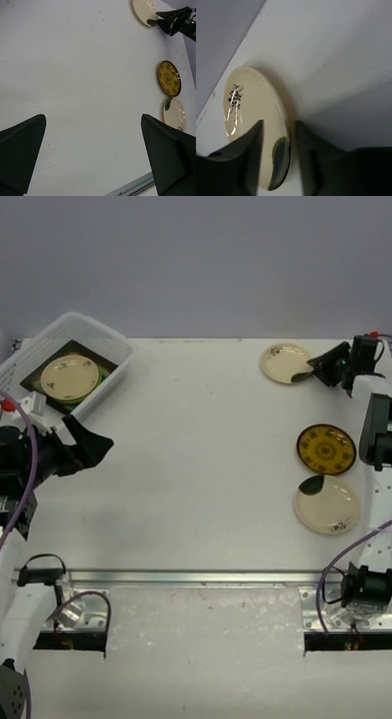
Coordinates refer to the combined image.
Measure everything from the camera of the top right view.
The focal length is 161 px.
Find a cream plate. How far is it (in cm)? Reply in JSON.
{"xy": [250, 102], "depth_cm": 19.8}
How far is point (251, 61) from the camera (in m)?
0.190
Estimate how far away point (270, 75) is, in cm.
16.5
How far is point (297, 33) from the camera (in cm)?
13.4
